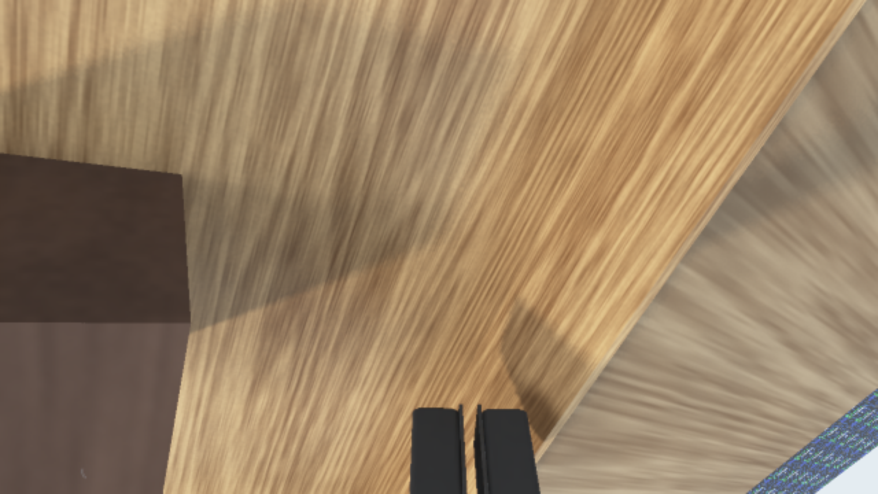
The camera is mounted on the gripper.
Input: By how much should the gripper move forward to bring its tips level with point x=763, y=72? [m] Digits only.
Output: 0.008
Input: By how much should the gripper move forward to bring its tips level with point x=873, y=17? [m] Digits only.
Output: 0.057
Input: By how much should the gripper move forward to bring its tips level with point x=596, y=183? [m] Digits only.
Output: 0.024
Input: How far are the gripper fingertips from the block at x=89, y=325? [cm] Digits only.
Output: 7.8
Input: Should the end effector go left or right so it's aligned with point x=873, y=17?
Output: right
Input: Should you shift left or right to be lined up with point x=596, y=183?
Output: right
